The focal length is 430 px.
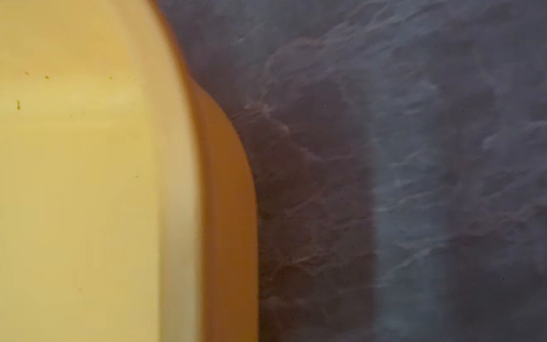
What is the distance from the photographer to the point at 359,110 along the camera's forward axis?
126 millimetres

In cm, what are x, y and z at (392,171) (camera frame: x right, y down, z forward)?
(3.2, 0.1, 12.1)

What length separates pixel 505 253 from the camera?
113 millimetres

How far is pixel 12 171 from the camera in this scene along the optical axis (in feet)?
0.47

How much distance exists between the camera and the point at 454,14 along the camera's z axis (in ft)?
0.41

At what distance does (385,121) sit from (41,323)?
0.13 m

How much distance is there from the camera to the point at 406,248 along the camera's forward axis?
118 mm

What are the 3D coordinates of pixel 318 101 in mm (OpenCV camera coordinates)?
(13, -18, 128)

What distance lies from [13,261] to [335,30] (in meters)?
0.13

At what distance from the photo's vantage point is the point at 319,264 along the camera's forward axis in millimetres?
122

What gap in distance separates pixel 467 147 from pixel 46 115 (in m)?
0.13

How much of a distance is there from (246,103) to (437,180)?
58 millimetres

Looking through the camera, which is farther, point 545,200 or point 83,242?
point 83,242

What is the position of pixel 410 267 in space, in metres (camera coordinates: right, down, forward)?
(0.036, 0.024, 0.117)

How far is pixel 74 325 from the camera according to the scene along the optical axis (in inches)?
5.26

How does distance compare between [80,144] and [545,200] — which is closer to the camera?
[545,200]

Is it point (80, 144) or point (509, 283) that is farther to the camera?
point (80, 144)

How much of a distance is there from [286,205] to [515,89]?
6.6cm

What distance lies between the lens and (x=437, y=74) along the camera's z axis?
12.2cm

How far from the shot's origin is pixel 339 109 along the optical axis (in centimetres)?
12.7

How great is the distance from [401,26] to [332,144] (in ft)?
0.12
